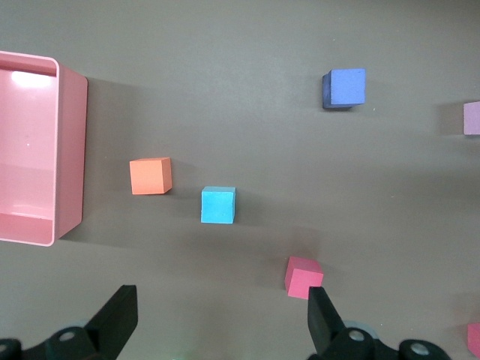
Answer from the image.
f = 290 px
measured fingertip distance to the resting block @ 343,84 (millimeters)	446
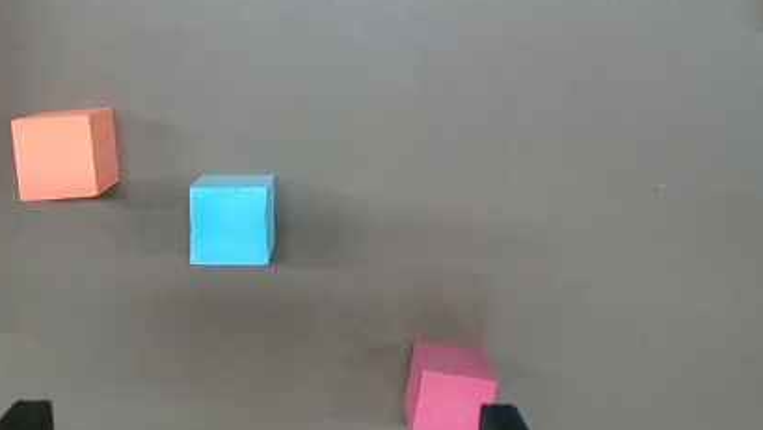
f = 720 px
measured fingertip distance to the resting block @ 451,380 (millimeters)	422
